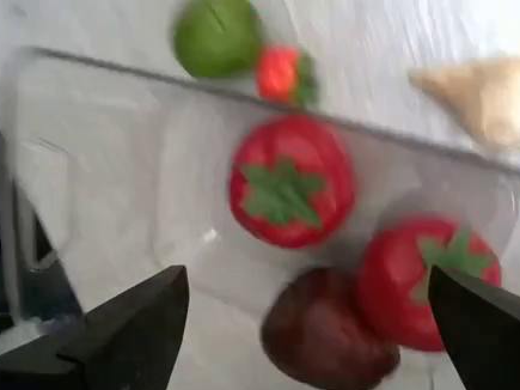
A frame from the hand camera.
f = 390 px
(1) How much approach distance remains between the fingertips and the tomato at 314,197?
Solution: For the fingertips to be even with the tomato at 314,197, the arm must advance 70 mm.
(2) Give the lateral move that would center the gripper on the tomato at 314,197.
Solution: Lining my fingers up with the tomato at 314,197 takes a sideways move of 7 mm to the right.
